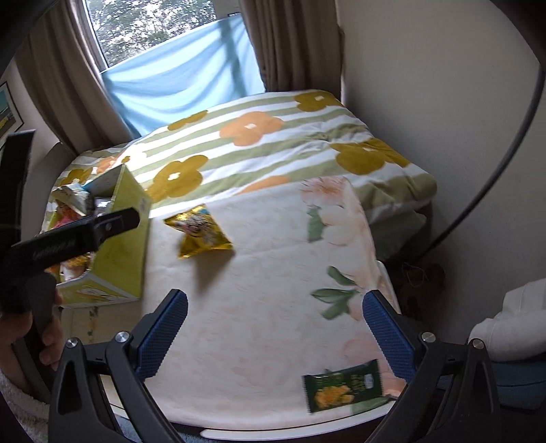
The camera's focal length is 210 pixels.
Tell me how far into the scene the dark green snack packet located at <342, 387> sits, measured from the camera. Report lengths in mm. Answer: 184 millimetres.
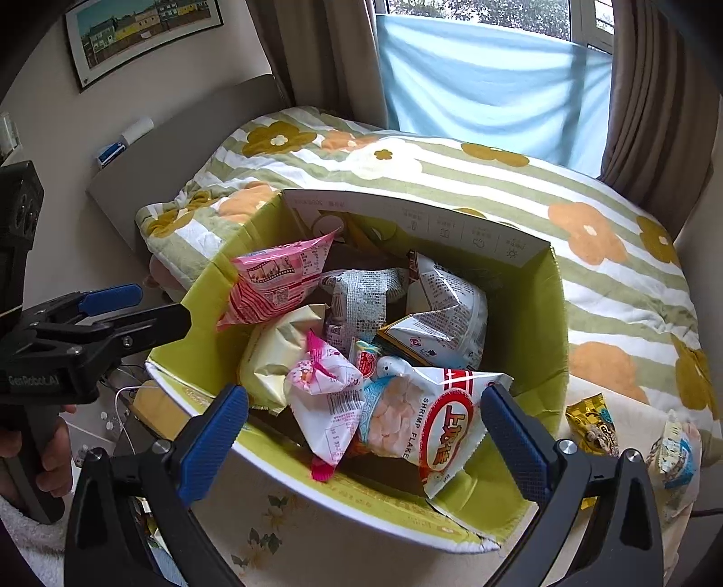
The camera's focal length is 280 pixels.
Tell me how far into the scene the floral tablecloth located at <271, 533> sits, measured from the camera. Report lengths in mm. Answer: 191 millimetres.
